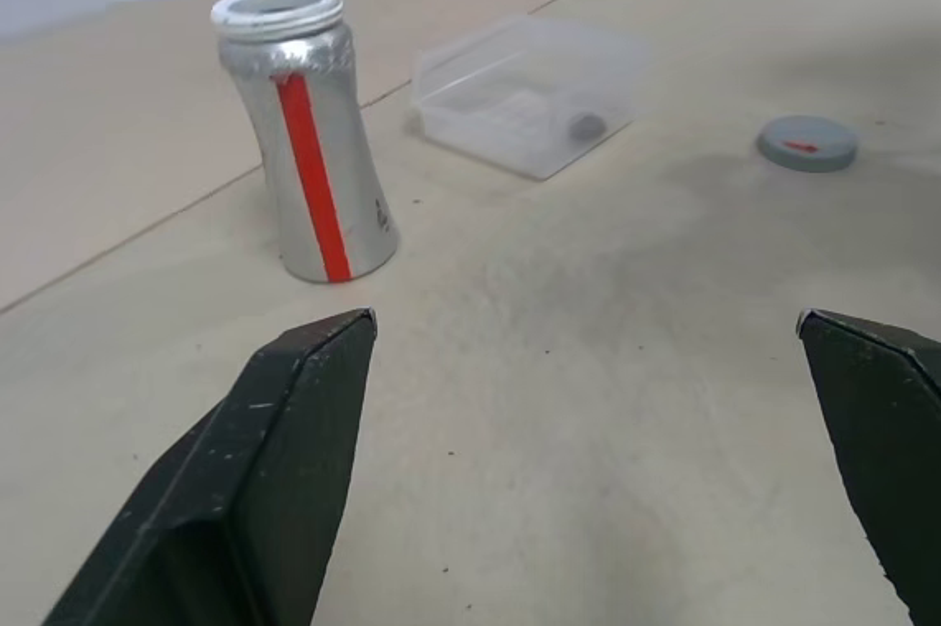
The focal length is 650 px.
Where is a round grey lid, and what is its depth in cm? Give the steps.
Location: (814, 144)
Edges: (760, 138), (855, 149)
Apparent span = √((855 - 760)² + (149 - 138)²) = 96 px
Actual span ≈ 4.5 cm
Distance from the camera = focal length × actual span / apparent span = 650 × 4.5 / 96 = 30.5 cm
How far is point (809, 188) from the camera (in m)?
0.30
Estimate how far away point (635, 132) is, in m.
0.35
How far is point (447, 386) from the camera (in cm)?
22.1
